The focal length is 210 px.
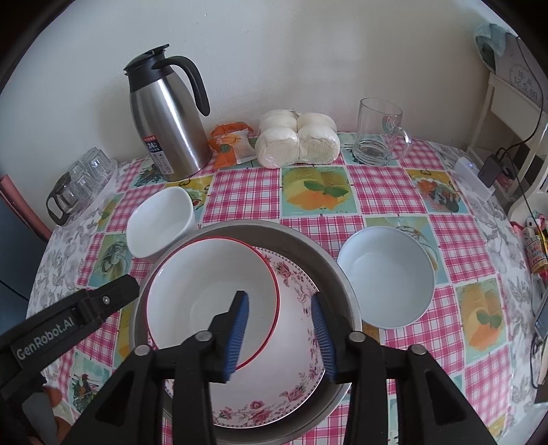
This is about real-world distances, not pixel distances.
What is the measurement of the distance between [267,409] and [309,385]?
44 mm

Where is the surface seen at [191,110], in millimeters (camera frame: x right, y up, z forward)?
(-161, 245, 315)

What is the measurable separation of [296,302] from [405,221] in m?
0.213

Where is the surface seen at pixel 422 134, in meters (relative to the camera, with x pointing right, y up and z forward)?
(0.407, 0.301, 0.431)

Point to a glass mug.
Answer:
(380,133)

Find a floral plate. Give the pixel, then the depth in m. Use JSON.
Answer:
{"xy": [294, 284], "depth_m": 0.204}

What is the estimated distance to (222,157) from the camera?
361 millimetres

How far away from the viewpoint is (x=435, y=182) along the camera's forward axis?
0.322m

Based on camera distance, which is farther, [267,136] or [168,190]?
[267,136]

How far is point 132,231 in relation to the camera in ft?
0.839

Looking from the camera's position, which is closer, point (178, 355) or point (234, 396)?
point (178, 355)

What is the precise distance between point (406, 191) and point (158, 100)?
45.8 centimetres

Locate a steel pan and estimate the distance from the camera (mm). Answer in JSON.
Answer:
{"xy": [308, 246], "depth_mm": 208}

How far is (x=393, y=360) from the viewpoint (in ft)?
0.210

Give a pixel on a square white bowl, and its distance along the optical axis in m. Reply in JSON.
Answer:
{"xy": [157, 219], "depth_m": 0.300}

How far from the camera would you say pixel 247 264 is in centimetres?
18.3

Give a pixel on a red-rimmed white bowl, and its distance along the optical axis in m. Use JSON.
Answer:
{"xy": [206, 284], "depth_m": 0.210}

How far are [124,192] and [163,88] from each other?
0.278m

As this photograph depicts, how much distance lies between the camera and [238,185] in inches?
13.88

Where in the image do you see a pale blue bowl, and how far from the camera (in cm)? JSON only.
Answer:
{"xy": [384, 277], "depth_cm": 21.9}

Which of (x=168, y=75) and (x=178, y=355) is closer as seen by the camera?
(x=178, y=355)

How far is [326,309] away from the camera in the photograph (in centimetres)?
9.6

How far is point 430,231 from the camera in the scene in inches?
10.46
